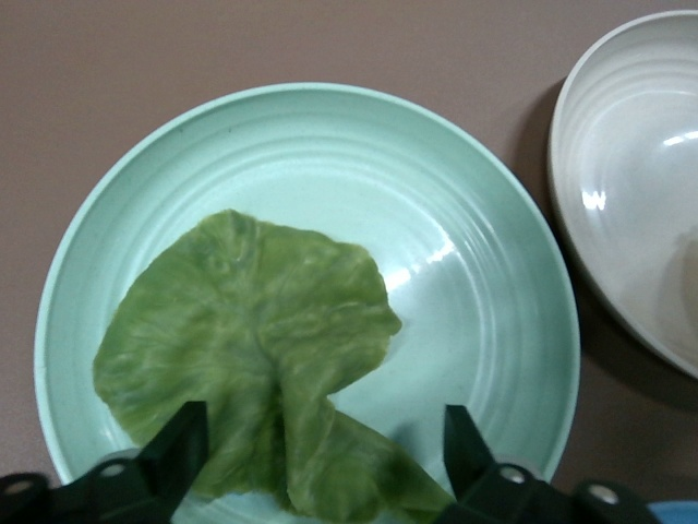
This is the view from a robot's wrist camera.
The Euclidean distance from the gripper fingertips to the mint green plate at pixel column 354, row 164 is 5 in.
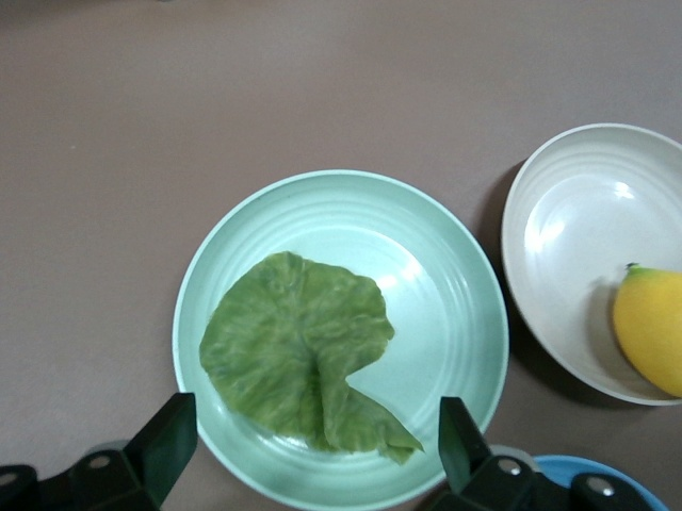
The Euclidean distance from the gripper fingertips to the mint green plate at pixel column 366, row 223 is 6 in.
